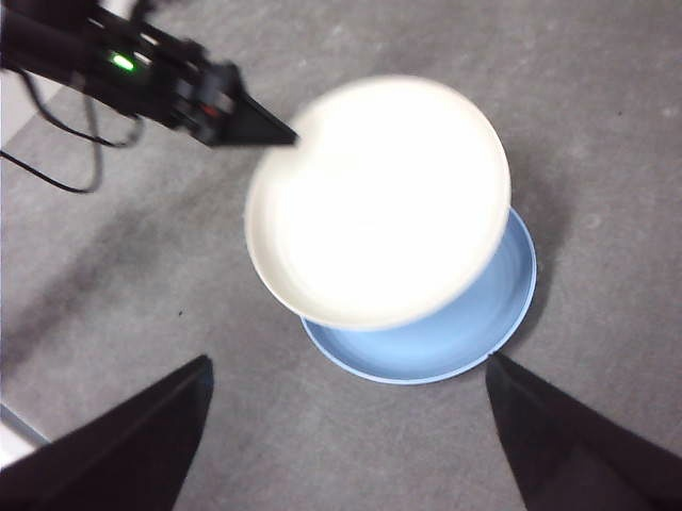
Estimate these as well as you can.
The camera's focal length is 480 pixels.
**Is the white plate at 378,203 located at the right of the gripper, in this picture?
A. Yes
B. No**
A

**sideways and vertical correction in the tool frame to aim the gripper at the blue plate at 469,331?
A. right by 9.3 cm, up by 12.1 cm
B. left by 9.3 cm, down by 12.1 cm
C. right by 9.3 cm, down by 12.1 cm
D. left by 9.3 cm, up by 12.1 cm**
C

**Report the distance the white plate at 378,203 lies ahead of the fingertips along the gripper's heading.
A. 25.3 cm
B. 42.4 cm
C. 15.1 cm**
A

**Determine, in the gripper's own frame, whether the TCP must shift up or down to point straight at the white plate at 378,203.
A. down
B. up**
A

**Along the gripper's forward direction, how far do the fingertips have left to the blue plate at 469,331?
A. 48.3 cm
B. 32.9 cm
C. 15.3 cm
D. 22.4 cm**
D

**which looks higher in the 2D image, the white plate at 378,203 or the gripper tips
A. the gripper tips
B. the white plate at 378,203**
B

